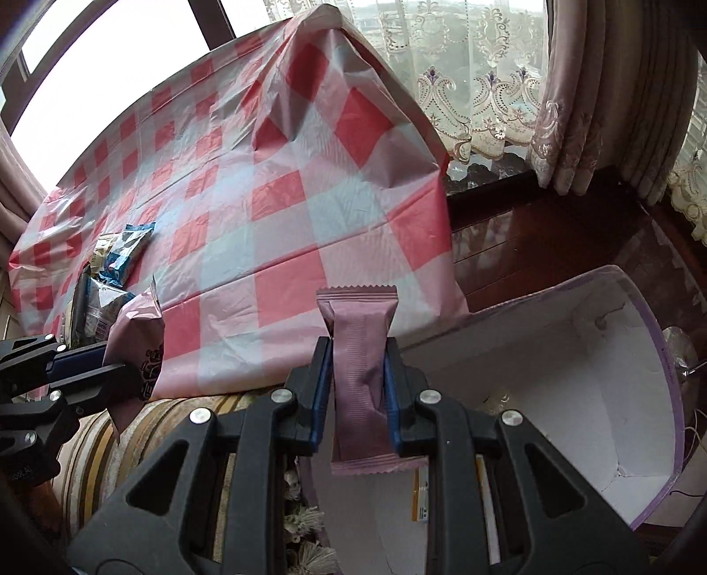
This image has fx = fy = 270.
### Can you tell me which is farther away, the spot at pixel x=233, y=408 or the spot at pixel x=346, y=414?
spot at pixel x=233, y=408

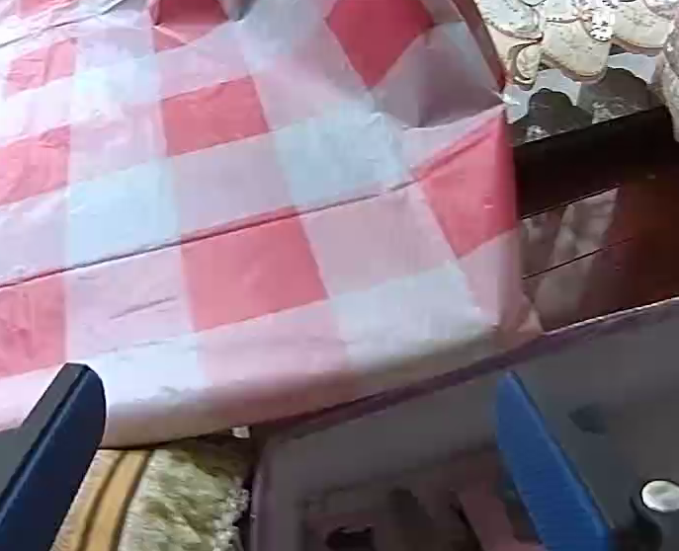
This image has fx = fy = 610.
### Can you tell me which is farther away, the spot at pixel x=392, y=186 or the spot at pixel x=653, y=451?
spot at pixel x=653, y=451

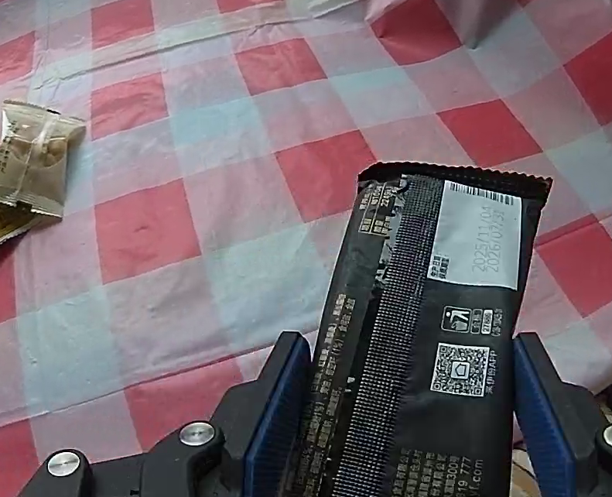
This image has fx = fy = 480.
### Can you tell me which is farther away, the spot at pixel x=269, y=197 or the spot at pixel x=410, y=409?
spot at pixel x=269, y=197

